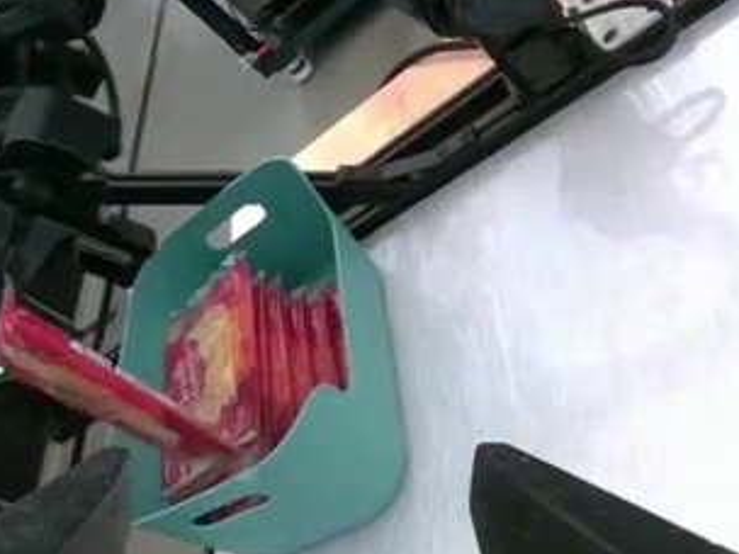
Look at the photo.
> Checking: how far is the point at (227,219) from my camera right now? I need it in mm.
637 mm
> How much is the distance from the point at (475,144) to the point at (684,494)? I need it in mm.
309 mm
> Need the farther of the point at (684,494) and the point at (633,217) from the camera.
the point at (633,217)
